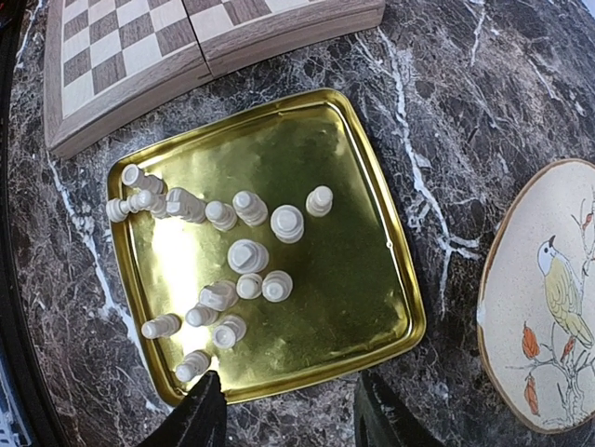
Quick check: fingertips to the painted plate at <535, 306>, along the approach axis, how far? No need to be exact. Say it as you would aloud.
three inches

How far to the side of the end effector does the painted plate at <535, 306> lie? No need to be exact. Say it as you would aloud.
right seven inches

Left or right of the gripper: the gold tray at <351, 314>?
right

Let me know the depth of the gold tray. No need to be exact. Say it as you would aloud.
seven inches

